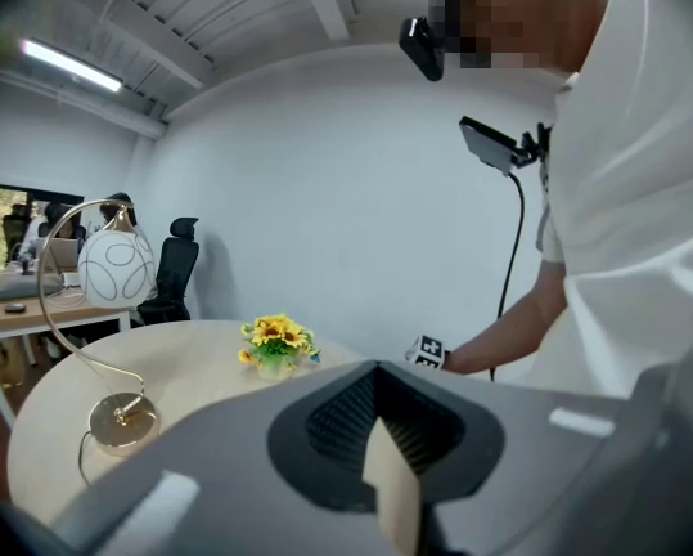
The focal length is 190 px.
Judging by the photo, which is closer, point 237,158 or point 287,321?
point 287,321

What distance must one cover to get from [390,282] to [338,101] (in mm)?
1188

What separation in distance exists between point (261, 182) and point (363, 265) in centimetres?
90.0

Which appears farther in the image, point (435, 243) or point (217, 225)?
point (217, 225)

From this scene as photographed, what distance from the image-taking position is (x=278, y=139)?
1117 mm

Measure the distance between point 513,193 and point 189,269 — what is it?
6.508 feet

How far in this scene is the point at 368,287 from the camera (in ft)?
3.290

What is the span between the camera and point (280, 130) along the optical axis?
110.7 cm

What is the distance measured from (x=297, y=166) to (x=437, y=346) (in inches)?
47.32

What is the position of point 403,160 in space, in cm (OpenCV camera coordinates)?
(29.2, -62.0, 89.0)

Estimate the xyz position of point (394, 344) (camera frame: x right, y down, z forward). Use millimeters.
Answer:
(246, 352, 978)

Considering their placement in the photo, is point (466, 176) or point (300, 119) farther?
point (300, 119)

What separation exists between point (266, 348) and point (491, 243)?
1018 millimetres

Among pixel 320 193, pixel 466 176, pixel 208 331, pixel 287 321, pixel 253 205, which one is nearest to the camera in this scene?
pixel 287 321

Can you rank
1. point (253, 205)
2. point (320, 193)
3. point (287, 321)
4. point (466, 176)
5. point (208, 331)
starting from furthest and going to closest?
1. point (253, 205)
2. point (320, 193)
3. point (466, 176)
4. point (208, 331)
5. point (287, 321)

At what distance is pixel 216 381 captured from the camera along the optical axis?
0.423 meters

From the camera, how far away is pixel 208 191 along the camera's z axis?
1.357 m

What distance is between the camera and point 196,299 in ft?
4.812

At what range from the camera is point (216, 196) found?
1326 mm

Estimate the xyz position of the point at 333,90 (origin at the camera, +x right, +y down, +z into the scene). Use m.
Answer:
(-0.109, -1.240, 0.969)

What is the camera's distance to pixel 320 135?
1.022 m

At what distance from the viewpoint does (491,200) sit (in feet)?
2.508

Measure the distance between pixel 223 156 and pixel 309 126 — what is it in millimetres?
819
